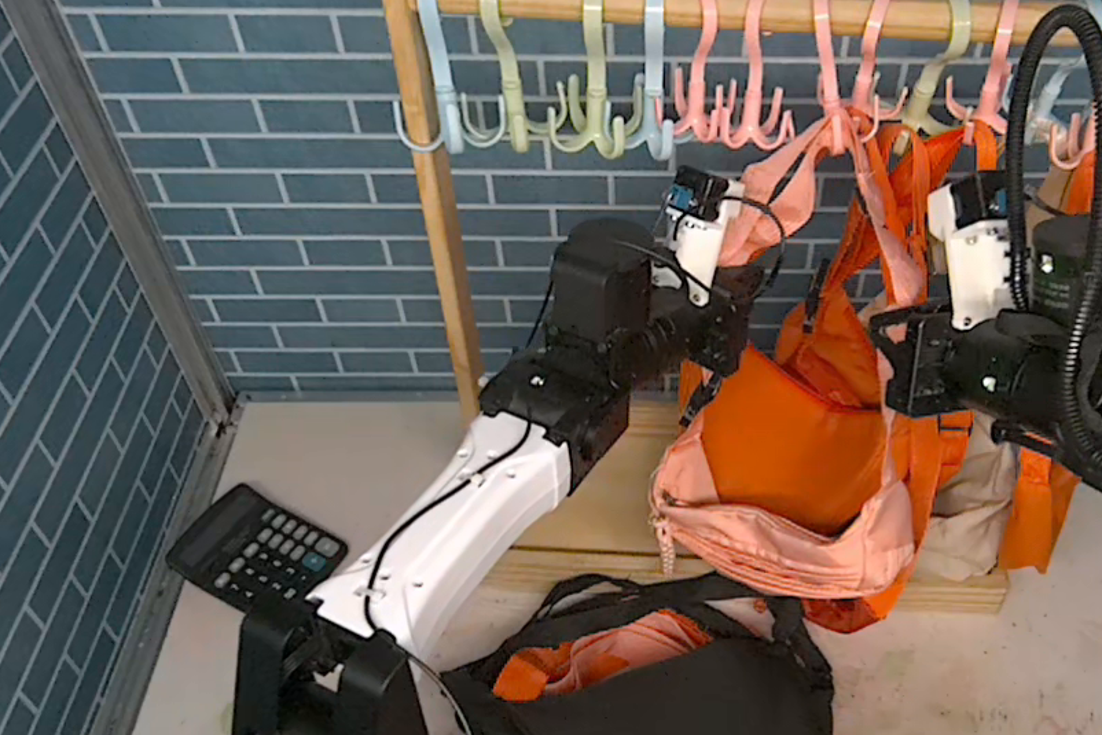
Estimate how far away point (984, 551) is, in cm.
95.3
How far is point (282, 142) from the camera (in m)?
1.003
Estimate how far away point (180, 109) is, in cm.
97.7
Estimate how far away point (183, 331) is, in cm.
115.8
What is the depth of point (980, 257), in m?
0.610
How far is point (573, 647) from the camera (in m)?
0.945
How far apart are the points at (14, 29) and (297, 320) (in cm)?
38.7
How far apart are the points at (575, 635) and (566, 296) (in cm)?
39.9
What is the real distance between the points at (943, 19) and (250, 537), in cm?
82.5
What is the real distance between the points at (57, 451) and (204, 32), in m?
0.408
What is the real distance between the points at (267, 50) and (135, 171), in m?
0.210
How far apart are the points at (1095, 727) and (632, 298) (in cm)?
65.0
